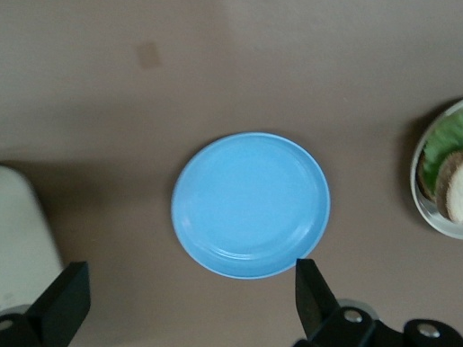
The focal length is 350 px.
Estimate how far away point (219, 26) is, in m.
0.407
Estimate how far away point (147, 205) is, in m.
0.452
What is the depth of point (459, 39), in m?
0.429
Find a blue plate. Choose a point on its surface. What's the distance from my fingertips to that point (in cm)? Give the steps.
Where the fingertips would meet: at (195, 266), depth ≈ 16.4 cm
Blue plate: at (251, 198), depth ≈ 45.0 cm
Forward = object depth - fingertip depth = 45.0 - 16.4 = 28.6 cm
Right of the fingertips ≈ 5.5 cm
Down from the fingertips ≈ 1.9 cm
Total distance = √(forward² + right² + down²) = √(28.6² + 5.5² + 1.9²) = 29.2 cm
